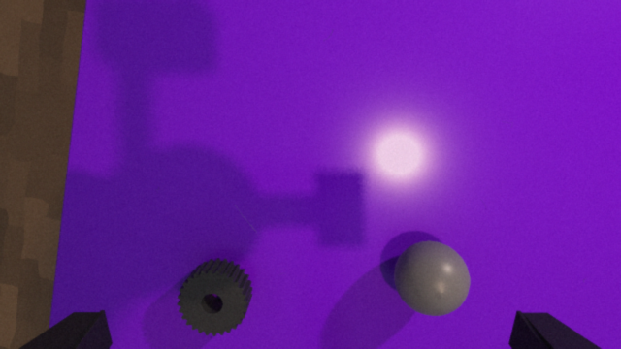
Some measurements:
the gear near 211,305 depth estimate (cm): 24.0
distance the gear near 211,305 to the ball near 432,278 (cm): 13.7
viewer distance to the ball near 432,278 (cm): 20.4
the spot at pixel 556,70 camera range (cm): 22.5
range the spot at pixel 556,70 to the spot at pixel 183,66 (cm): 22.4
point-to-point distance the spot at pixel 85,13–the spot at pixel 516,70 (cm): 26.0
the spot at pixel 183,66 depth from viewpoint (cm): 22.9
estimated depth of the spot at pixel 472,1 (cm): 22.0
